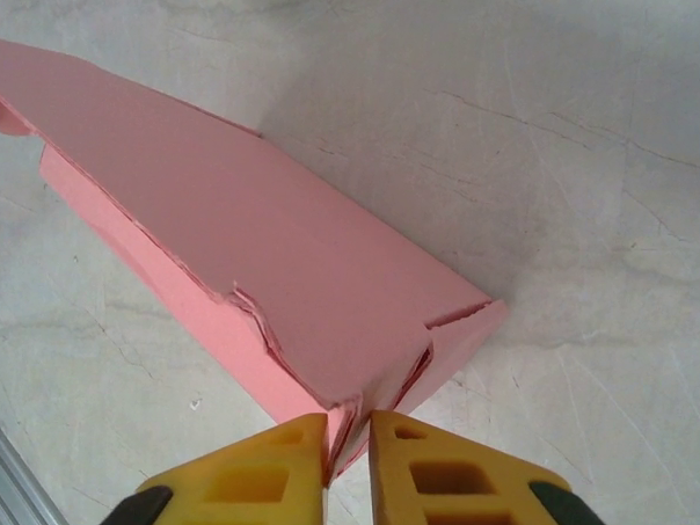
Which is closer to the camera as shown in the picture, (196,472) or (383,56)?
(196,472)

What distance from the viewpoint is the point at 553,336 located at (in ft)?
0.608

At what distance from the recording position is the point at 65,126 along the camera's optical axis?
10.3 cm

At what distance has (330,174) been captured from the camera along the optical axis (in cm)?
22.4

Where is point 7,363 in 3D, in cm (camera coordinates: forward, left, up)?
(35.1, 27.1, -8.0)

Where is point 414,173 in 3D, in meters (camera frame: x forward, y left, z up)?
(0.206, -0.029, 0.040)

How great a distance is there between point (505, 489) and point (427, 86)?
0.587 feet

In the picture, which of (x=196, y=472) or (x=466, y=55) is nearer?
(x=196, y=472)

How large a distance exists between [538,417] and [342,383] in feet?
0.481

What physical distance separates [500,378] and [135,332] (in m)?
0.223

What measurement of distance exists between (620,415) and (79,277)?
0.324 m

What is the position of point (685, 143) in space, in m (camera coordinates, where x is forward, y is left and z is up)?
(0.164, -0.120, 0.043)

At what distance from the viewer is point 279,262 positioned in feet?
0.316

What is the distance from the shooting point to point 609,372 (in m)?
0.177

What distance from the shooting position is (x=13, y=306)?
0.344 meters

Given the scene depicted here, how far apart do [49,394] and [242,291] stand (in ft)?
1.103

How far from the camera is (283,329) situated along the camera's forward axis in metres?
0.076

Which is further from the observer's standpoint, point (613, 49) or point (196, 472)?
point (613, 49)

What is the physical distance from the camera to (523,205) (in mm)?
188

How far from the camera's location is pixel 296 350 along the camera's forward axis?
7.3 cm

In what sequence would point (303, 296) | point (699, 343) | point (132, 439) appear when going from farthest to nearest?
point (132, 439)
point (699, 343)
point (303, 296)

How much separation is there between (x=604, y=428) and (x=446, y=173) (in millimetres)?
121

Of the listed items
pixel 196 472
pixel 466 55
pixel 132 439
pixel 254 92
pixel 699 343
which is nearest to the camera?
pixel 196 472
